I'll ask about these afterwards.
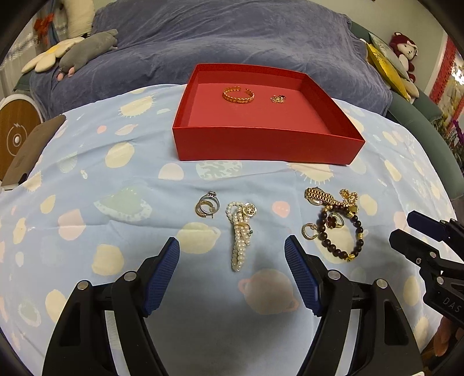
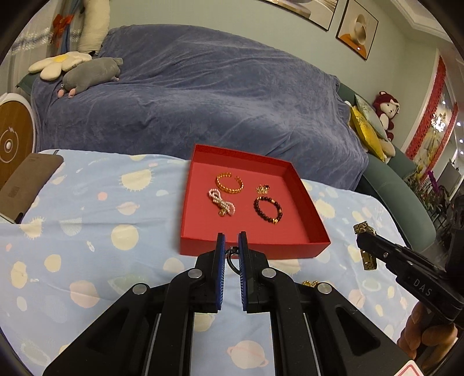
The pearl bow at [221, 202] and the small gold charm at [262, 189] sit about 12.2 cm from each other.
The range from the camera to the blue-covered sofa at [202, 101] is 77.4 cm.
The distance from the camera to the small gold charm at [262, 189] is 40.1 cm.
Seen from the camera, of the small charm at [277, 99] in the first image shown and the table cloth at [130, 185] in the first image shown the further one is the small charm.
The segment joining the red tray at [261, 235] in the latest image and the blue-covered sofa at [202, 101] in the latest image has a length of 72.5 cm.
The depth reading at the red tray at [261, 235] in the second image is 30.5 cm.
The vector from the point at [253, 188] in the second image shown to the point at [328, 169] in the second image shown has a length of 79.4 cm.
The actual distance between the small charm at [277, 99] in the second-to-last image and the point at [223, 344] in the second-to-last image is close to 37.7 cm.
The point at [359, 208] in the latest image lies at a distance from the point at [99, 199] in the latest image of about 68.3 cm.
